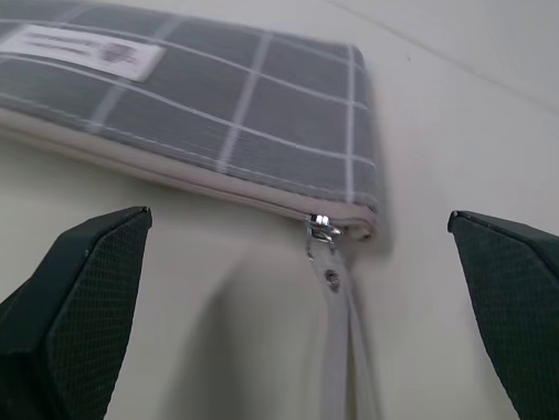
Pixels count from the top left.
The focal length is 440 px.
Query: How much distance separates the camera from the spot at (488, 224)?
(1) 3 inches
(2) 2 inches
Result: (1)
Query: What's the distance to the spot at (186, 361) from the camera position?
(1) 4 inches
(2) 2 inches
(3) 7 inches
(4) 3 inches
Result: (1)
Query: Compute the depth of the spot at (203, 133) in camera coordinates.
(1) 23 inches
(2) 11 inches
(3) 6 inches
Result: (3)
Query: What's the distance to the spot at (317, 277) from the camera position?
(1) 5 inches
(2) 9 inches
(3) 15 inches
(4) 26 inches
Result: (1)
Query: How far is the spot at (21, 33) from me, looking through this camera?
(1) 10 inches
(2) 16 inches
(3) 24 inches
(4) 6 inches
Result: (4)
